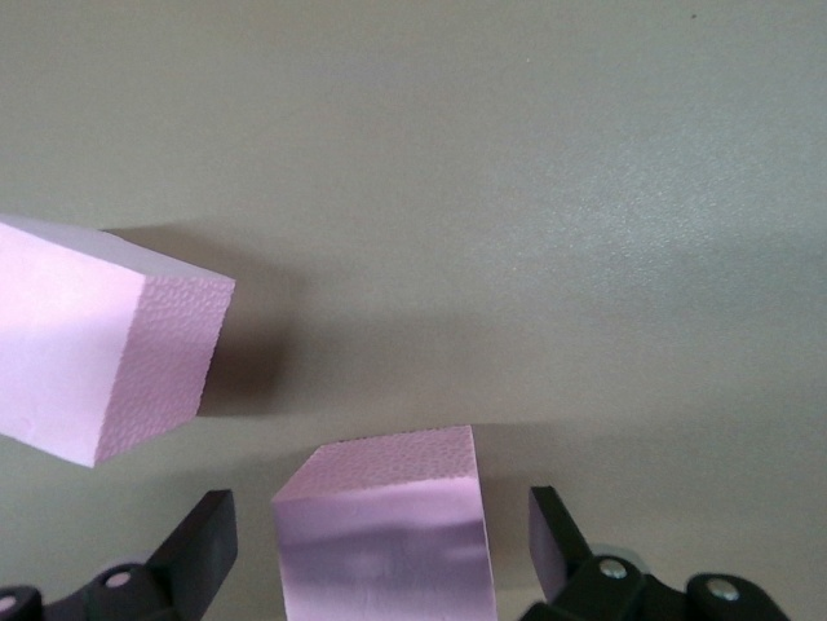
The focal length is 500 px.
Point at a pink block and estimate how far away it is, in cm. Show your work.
Position in the image: (385, 531)
Edge pixels: (278, 548), (484, 522)
Size in the image = sqrt((484 - 278)^2 + (548 - 522)^2) = 208 px
Actual size: about 6.0 cm
Depth = focal length * actual size / size in the image = 500 * 6.0 / 208 = 14.4 cm
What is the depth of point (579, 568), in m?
0.108
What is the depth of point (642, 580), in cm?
10.1
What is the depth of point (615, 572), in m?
0.102
